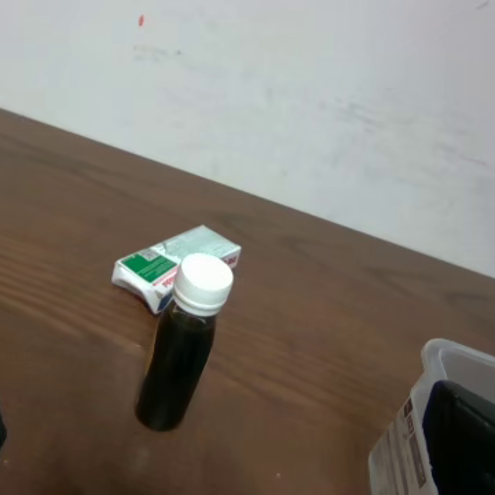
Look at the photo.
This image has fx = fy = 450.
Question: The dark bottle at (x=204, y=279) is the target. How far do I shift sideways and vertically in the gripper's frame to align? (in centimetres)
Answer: 0.1 right / 4.4 down

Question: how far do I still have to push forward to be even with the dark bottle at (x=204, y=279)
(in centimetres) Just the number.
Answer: 13.0

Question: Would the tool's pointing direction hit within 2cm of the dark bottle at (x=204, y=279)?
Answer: No

